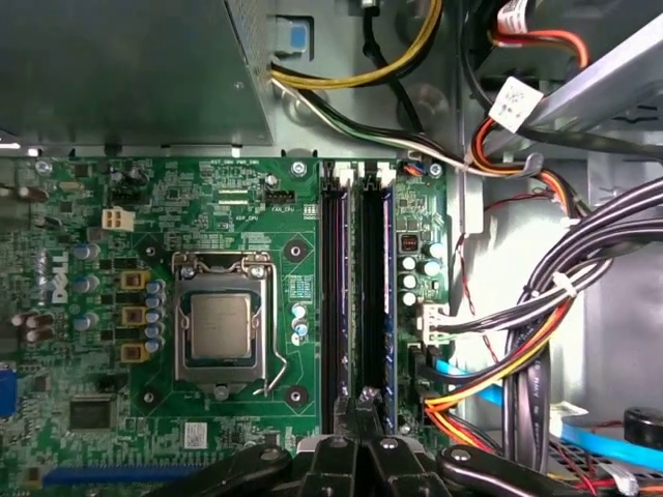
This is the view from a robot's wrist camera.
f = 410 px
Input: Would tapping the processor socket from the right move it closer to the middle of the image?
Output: no
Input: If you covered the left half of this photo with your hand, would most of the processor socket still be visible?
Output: no
